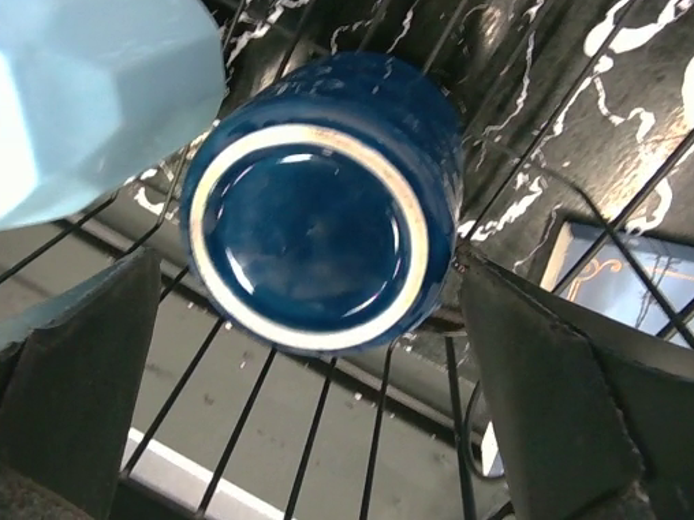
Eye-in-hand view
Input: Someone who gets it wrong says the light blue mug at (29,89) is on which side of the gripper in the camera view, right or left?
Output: right
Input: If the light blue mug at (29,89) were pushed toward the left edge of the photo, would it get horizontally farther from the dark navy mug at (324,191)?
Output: yes
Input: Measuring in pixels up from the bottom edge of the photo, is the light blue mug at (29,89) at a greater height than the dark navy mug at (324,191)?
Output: yes
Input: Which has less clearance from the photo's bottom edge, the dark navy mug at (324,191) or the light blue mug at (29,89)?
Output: the dark navy mug
